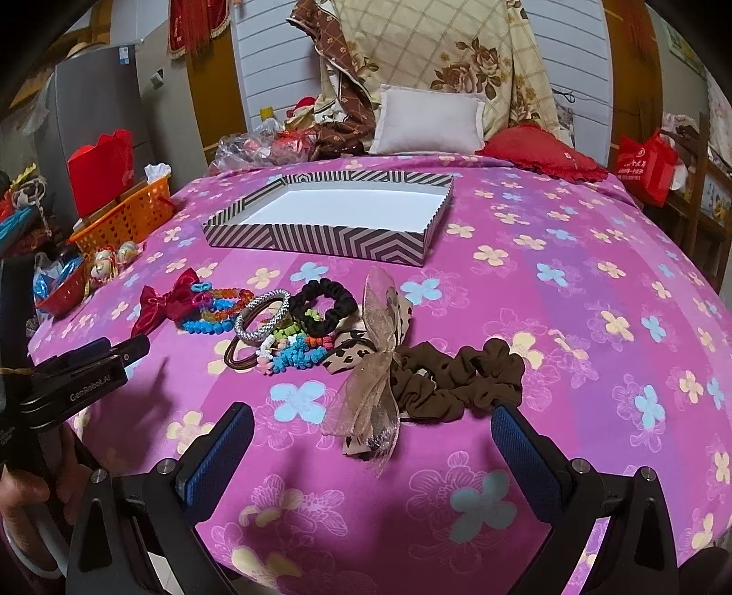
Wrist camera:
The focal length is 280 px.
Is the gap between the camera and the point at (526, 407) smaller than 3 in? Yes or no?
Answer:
no
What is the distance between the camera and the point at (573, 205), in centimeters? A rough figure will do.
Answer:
Depth: 40 cm.
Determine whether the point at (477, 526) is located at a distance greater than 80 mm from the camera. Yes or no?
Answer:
yes
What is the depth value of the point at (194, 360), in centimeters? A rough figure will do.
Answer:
Roughly 21 cm.
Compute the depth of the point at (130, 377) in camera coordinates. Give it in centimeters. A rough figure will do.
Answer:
That's 20 cm.
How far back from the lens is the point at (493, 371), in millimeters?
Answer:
It's 144 mm away.
